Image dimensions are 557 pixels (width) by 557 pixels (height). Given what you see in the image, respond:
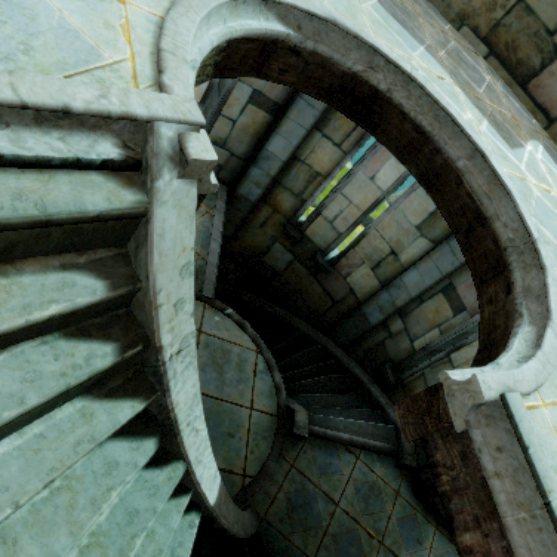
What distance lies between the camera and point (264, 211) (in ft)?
31.8

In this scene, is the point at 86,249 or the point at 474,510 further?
the point at 474,510

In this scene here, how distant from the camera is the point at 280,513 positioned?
6.32 metres

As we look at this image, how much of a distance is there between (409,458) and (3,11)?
781 centimetres

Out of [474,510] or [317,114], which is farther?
[317,114]

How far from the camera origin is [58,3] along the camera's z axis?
254cm

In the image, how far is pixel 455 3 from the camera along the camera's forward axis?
21.8 ft

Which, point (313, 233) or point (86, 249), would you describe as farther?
point (313, 233)

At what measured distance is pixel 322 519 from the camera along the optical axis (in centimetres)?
659

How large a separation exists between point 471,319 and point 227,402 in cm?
419

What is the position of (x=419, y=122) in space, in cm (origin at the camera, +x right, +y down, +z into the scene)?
(140, -150, 480)

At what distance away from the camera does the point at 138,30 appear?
109 inches

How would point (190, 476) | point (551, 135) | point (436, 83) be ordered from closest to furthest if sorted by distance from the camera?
point (190, 476)
point (436, 83)
point (551, 135)

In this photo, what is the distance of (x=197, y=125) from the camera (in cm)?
246

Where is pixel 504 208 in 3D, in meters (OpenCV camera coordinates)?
(2.17, -0.65, 4.55)

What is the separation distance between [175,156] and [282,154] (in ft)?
21.0

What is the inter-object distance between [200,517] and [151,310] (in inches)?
85.9

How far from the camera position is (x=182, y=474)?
10.1ft

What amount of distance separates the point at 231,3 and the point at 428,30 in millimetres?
3435

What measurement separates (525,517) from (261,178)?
24.6 ft

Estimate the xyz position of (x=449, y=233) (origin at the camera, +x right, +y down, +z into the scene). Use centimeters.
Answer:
(288, -71, 796)

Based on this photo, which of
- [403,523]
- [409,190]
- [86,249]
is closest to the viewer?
[86,249]

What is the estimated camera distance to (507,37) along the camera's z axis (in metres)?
6.62
